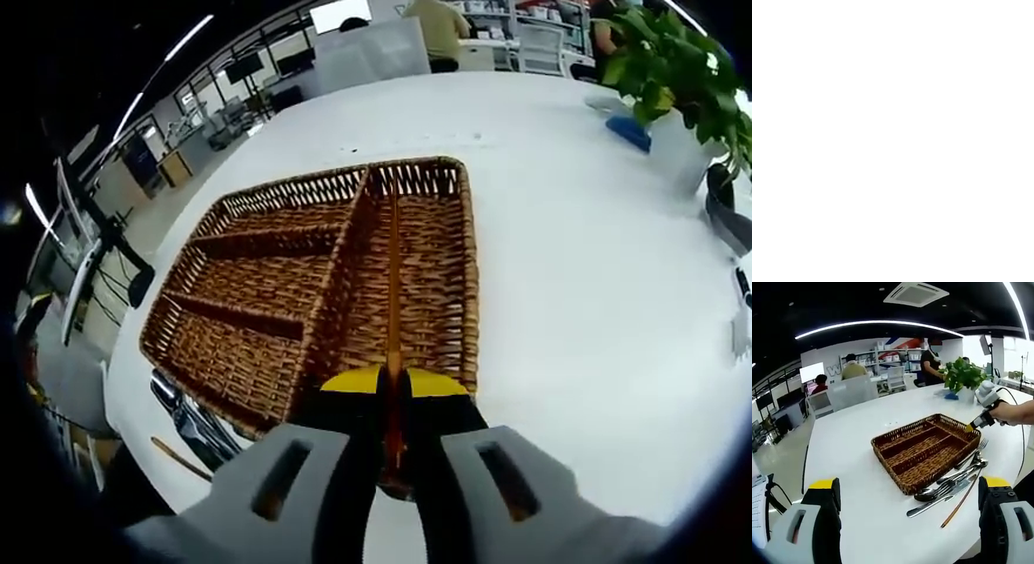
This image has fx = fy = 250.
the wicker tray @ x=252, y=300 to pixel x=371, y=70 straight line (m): 0.964
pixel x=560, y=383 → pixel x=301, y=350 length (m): 0.177
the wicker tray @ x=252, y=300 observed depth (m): 0.230
